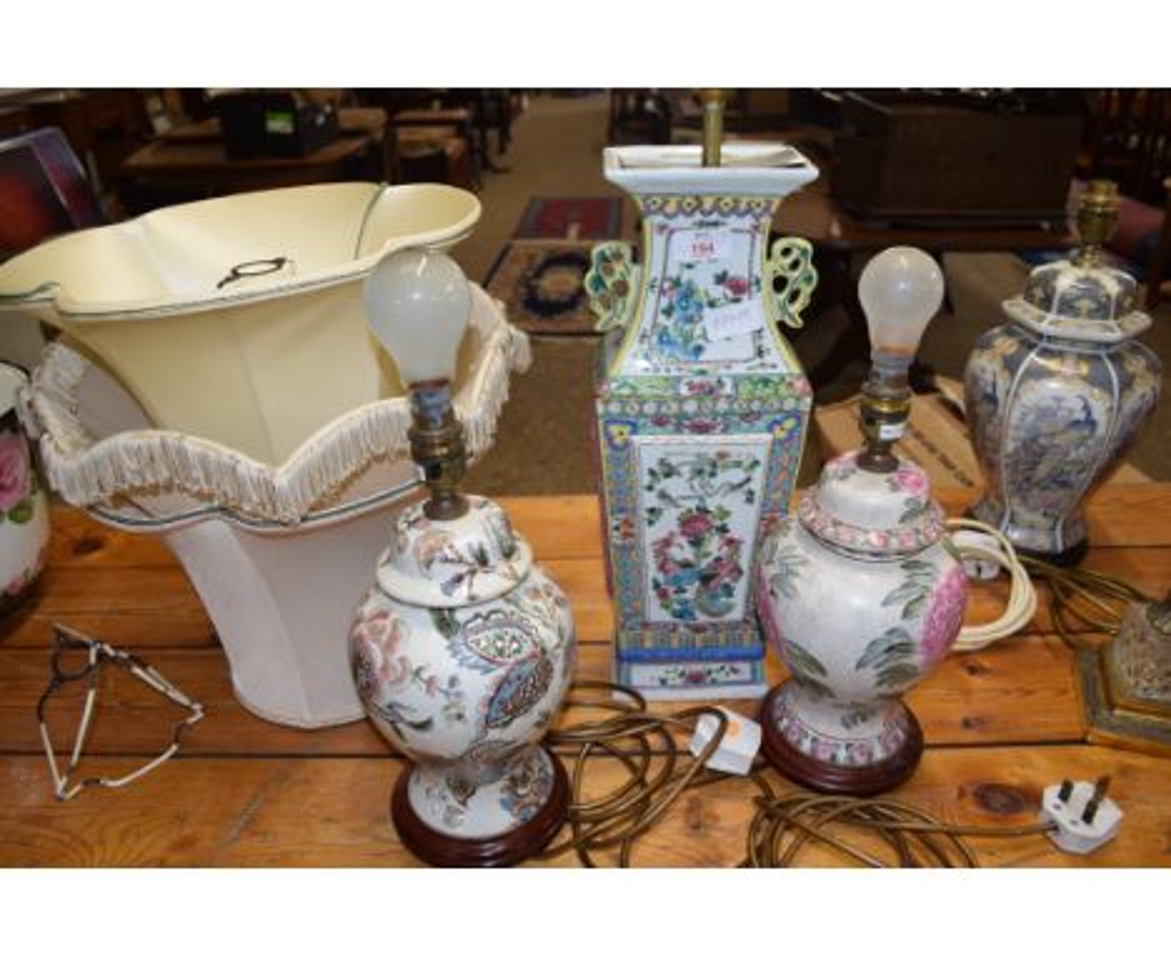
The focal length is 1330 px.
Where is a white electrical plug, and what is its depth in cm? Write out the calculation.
Location: (1079, 814)
Edge pixels: (1042, 802), (1117, 827)
Span in pixels = √((1117 − 1042)² + (827 − 802)²) = 79 px
Actual span ≈ 5.3 cm
Distance = focal length × actual span / span in pixels = 1330 × 5.3 / 79 = 89.2 cm
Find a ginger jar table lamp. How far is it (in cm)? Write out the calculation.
Location: (456, 616)
Edge pixels: (411, 251), (486, 862)
Span in pixels = √((486 − 411)² + (862 − 251)²) = 616 px
Actual span ≈ 37.9 cm
Distance = focal length × actual span / span in pixels = 1330 × 37.9 / 616 = 81.8 cm
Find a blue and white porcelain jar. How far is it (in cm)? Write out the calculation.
Location: (1059, 394)
Edge pixels: (1024, 549), (1109, 183)
Span in pixels = √((1109 − 1024)² + (549 − 183)²) = 376 px
Actual span ≈ 30.4 cm
Distance = focal length × actual span / span in pixels = 1330 × 30.4 / 376 = 107.5 cm
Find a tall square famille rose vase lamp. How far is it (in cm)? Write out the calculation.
Location: (696, 404)
Edge pixels: (681, 694), (711, 98)
Span in pixels = √((711 − 681)² + (694 − 98)²) = 597 px
Actual span ≈ 41.6 cm
Distance = focal length × actual span / span in pixels = 1330 × 41.6 / 597 = 92.7 cm
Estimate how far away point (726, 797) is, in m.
0.939
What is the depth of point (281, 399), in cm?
90.2
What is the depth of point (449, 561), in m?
0.807
